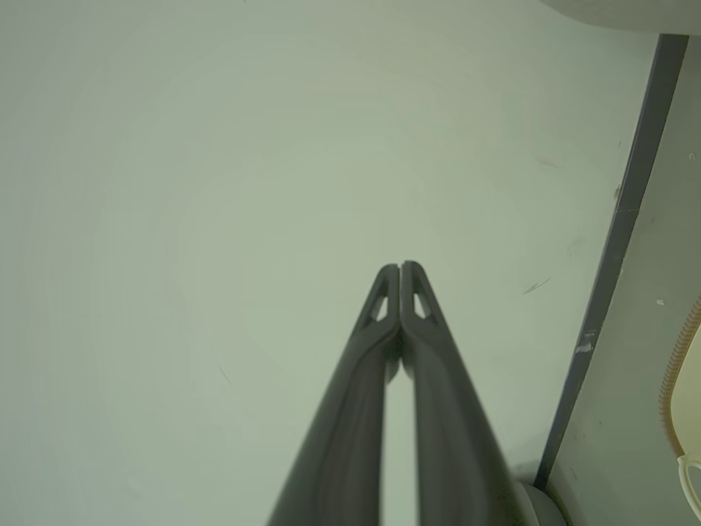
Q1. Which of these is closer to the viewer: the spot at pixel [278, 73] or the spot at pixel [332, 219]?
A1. The spot at pixel [278, 73]

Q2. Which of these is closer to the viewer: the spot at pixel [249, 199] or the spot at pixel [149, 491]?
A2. The spot at pixel [249, 199]

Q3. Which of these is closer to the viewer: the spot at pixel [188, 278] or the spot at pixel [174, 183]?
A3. The spot at pixel [174, 183]

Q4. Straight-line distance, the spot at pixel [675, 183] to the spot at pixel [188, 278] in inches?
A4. 29.7 in

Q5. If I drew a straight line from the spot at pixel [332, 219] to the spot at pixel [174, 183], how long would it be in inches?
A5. 8.8 in

